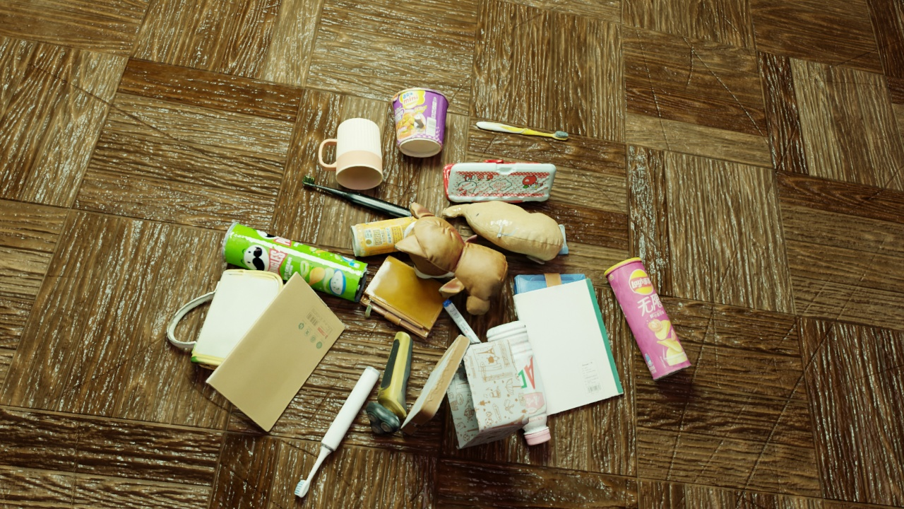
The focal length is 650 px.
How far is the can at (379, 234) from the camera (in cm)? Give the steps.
Endpoints: (351, 230), (416, 220)
Real size: about 11.6 cm
Size in pixels = sqrt((416 - 351)^2 + (230 - 220)^2) = 66 px
Depth = focal length * real size / size in pixels = 650 * 11.6 / 66 = 114.2 cm
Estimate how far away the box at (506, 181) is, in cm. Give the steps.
Endpoints: (443, 181), (553, 181)
Real size: about 20.6 cm
Size in pixels = 553 - 443 = 110 px
Depth = focal length * real size / size in pixels = 650 * 20.6 / 110 = 121.7 cm
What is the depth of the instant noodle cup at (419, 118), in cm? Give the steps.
Endpoints: (419, 87), (419, 157)
Real size: about 13.3 cm
Size in pixels = 157 - 87 = 70 px
Depth = focal length * real size / size in pixels = 650 * 13.3 / 70 = 123.5 cm
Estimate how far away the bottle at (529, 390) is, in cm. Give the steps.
Endpoints: (503, 323), (542, 442)
Real size: about 20.6 cm
Size in pixels = sqrt((542 - 503)^2 + (442 - 323)^2) = 125 px
Depth = focal length * real size / size in pixels = 650 * 20.6 / 125 = 107.1 cm
